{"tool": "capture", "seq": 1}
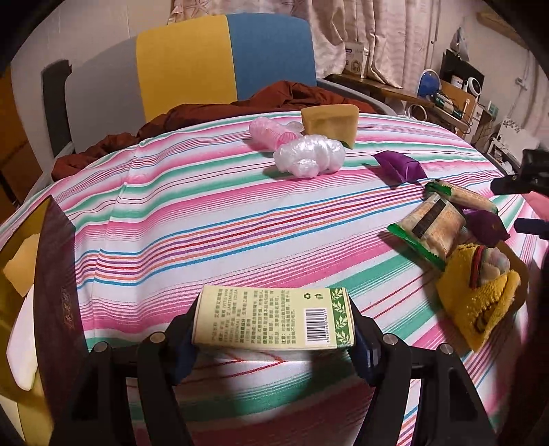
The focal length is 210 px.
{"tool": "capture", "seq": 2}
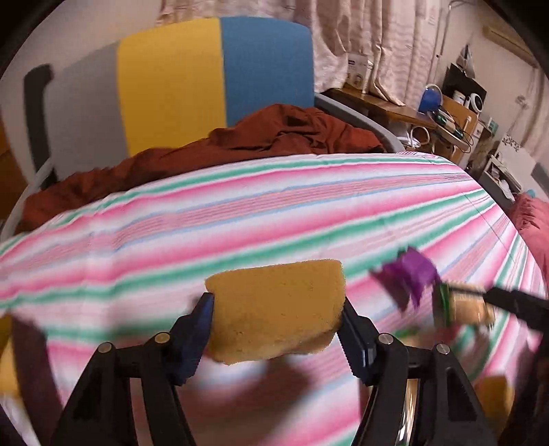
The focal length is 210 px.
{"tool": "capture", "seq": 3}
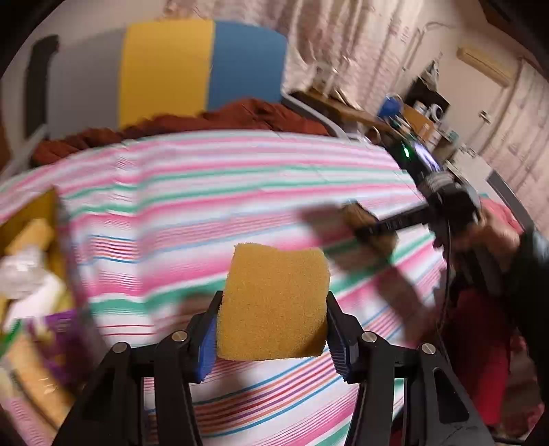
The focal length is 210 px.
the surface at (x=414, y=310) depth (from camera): 23.1 cm
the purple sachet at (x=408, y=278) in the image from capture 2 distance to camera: 16.4 cm
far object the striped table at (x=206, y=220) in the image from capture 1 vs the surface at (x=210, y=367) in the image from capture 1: the striped table at (x=206, y=220) in the image from capture 1
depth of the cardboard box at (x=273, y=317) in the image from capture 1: 8.6 cm
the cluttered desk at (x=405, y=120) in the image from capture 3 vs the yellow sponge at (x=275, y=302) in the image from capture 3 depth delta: 137.4 cm
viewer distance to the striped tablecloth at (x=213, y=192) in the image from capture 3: 27.6 cm
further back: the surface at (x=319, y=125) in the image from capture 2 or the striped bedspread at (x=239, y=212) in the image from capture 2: the surface at (x=319, y=125) in the image from capture 2
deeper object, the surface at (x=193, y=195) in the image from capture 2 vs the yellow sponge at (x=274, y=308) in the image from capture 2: the surface at (x=193, y=195) in the image from capture 2
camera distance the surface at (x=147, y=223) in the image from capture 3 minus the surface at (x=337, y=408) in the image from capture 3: 7.9 cm
